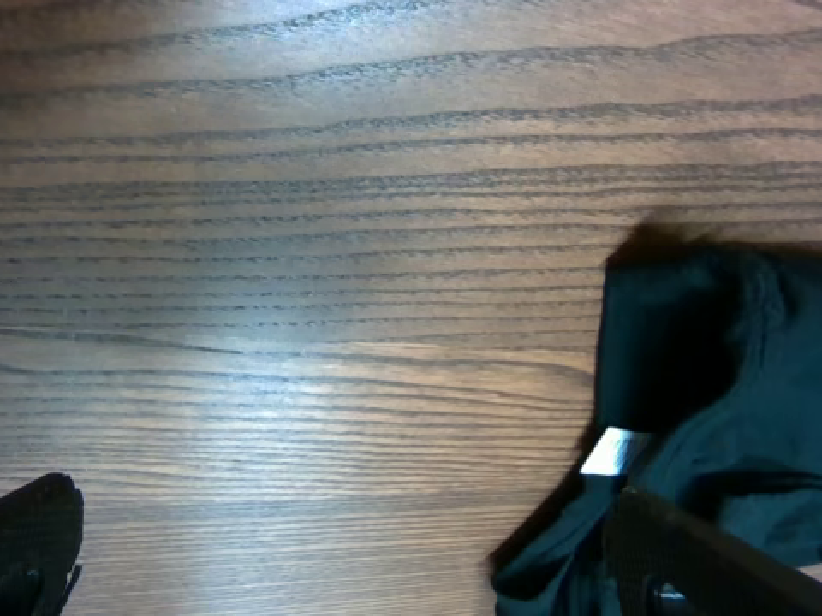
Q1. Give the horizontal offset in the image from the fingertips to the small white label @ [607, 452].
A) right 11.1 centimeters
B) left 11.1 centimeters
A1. A

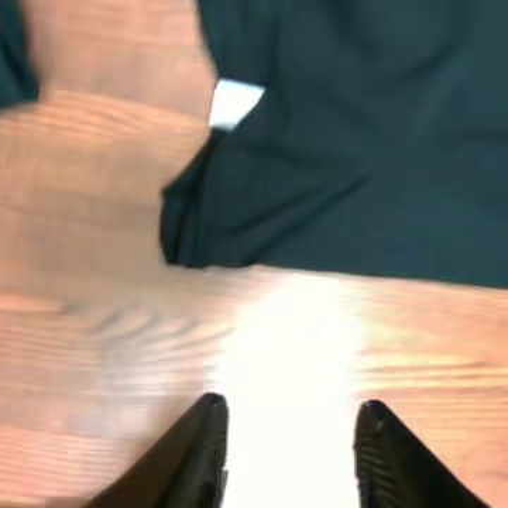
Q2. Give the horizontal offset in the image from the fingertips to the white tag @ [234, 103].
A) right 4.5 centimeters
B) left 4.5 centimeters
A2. B

